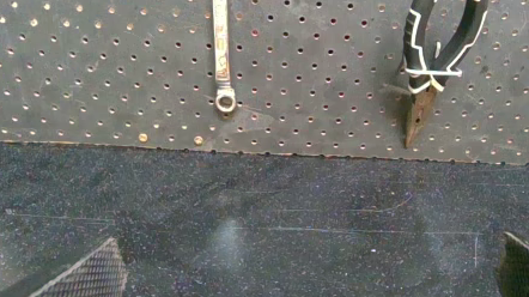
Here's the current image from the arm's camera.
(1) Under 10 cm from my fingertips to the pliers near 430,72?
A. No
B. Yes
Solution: A
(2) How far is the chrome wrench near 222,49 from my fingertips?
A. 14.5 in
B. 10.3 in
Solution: B
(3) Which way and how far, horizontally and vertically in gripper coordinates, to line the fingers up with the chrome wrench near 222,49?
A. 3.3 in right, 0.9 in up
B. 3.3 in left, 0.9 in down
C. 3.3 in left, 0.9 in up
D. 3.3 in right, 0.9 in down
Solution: B
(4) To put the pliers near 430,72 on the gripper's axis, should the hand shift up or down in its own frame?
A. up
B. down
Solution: B
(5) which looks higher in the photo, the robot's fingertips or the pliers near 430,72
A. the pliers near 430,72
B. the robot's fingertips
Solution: A
